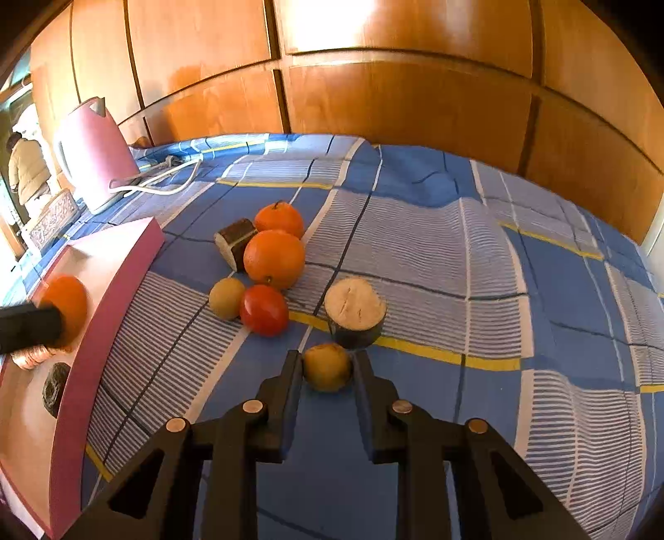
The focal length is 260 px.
* **the red tomato at column 264, row 310 vs the yellow-green fruit at column 326, row 362 nearer:** yellow-green fruit
* **the red tomato at column 264, row 310 - width (centimetres):** 2.9
